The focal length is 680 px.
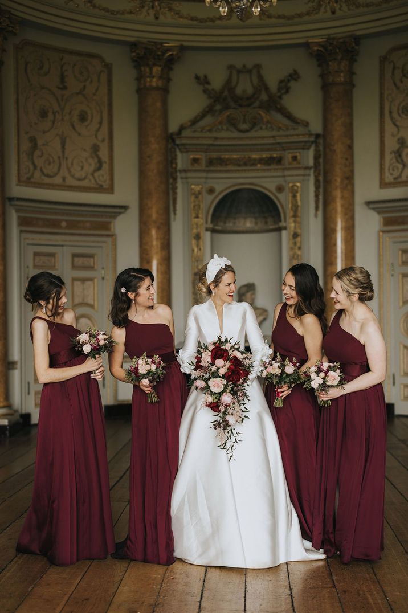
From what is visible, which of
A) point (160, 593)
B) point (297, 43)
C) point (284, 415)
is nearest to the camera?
point (160, 593)

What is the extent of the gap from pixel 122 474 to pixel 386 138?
629 cm

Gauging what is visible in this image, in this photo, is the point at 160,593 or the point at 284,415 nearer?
the point at 160,593

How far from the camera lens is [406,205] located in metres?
9.63

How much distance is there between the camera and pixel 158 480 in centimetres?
430

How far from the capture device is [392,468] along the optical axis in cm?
674

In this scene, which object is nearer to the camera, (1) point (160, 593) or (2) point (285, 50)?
(1) point (160, 593)

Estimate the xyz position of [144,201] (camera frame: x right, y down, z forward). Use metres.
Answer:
(-0.88, -1.54, 10.00)

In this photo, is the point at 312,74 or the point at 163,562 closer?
the point at 163,562

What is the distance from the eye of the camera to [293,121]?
10.1 m

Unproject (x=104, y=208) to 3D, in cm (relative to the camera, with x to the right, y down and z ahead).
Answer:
(-144, -142, 986)

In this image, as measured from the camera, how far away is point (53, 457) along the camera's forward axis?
4.32 meters

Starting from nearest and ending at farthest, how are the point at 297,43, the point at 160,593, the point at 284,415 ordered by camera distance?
the point at 160,593, the point at 284,415, the point at 297,43

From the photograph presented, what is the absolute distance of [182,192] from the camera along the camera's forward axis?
1028 centimetres

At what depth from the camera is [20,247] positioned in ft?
30.7

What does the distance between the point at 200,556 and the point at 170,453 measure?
645 millimetres

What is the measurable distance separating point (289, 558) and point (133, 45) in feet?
26.2

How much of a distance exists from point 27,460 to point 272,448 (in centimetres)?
384

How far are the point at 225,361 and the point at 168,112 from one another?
23.1ft

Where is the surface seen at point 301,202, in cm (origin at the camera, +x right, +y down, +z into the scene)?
(146, -155, 1012)

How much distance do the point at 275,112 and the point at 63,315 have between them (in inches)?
265

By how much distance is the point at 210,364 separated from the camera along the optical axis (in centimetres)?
403

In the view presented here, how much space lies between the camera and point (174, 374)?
453 cm
